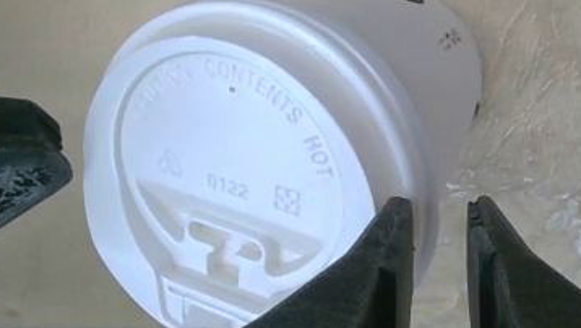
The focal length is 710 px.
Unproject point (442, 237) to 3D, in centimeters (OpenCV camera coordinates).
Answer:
(6.2, 3.0, 28.3)

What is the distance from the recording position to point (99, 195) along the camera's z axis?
0.595ft

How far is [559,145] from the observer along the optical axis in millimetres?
244

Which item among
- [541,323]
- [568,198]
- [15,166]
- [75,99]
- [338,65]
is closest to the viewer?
[541,323]

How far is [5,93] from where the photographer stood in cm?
36.6

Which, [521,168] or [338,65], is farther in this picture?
[521,168]

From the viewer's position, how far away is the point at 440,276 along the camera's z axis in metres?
0.290

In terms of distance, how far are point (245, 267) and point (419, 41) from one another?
79mm

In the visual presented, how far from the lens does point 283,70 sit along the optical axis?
0.476 feet

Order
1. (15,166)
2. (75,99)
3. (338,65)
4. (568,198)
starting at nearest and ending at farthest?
(338,65), (15,166), (568,198), (75,99)

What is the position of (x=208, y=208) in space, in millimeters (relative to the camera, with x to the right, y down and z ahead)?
(-18, 10, 171)

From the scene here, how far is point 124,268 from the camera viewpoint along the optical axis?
18.3 centimetres

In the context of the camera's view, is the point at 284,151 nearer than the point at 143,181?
Yes

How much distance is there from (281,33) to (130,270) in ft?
0.233

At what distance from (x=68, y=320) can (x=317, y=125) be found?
30.5 centimetres

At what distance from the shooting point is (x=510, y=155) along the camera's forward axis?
25.4 cm

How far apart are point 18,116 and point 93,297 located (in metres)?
0.231

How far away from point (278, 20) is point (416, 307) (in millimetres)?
185

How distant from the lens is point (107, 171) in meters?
0.178

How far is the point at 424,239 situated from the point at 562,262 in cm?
13.2

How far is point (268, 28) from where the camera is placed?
0.152 meters

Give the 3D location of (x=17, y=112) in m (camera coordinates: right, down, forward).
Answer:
(-0.062, -0.012, 0.180)

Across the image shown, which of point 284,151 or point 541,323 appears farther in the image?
point 284,151
